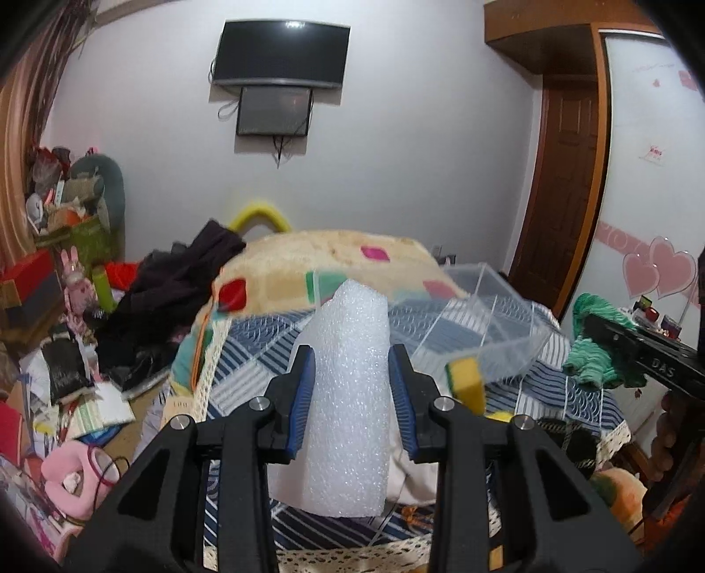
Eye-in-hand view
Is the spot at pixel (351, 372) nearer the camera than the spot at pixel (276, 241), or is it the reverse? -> The spot at pixel (351, 372)
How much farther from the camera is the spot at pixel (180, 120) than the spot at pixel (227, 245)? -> 30.2 cm
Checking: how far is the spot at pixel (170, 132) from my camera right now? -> 109.6 cm
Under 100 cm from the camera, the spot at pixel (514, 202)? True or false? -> False
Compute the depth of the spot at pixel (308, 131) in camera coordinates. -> 136.1 cm
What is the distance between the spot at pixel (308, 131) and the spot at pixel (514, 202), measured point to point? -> 181.0 cm
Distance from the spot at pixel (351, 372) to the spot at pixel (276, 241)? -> 79.1 cm
